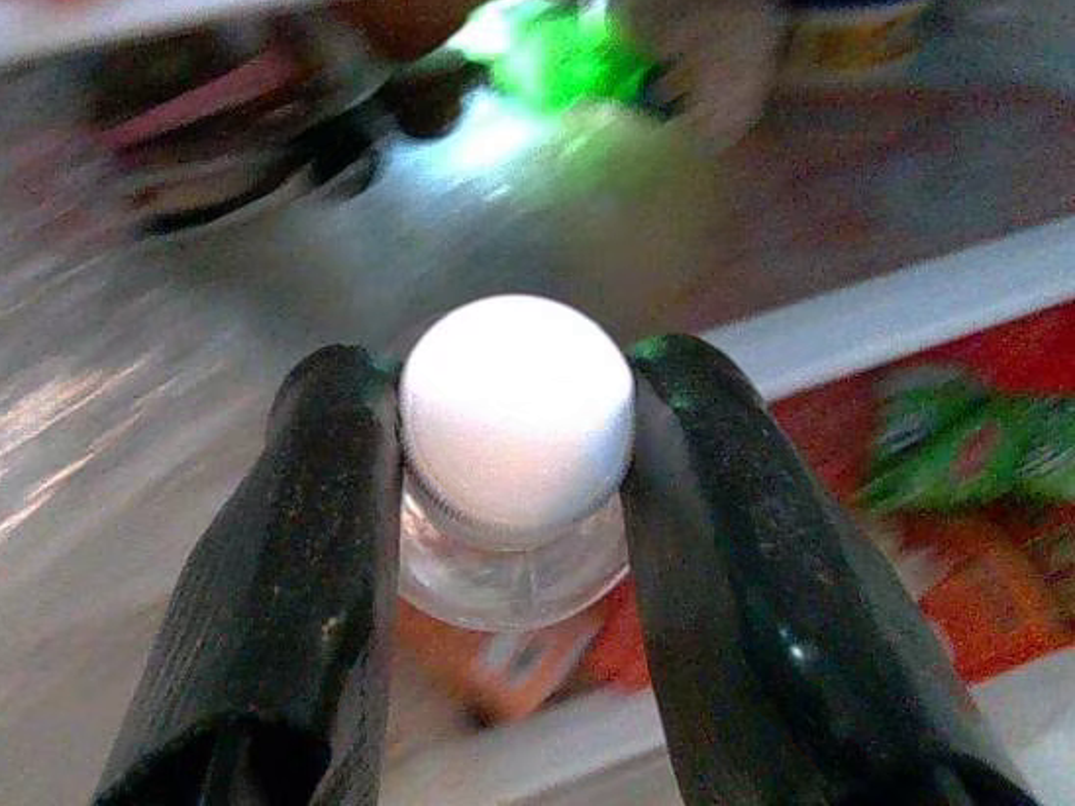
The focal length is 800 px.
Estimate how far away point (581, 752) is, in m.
0.388
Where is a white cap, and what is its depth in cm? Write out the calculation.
Position in the image: (514, 385)
Opposite edges: (516, 295), (516, 548)
Size in pixels = 548 - 295 = 253 px
True size ~ 2.8 cm
Depth = focal length * true size / size in pixels = 800 * 2.8 / 253 = 8.9 cm
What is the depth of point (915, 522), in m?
0.375
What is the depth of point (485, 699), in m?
0.380
